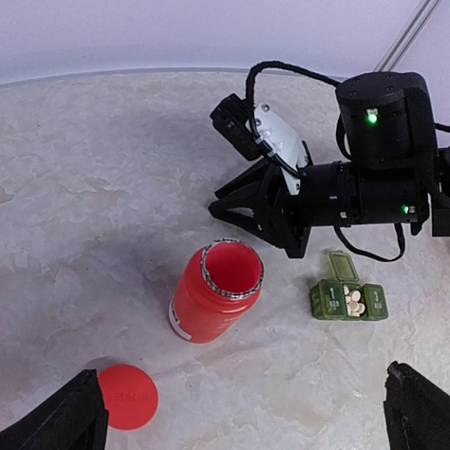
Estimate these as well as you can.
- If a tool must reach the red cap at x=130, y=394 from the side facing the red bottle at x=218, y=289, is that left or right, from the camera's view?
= right
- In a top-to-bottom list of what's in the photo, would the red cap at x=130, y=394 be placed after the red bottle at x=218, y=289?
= yes
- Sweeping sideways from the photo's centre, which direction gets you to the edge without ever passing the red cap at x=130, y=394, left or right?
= right
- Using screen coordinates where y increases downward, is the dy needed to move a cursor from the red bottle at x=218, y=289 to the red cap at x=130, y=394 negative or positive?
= positive
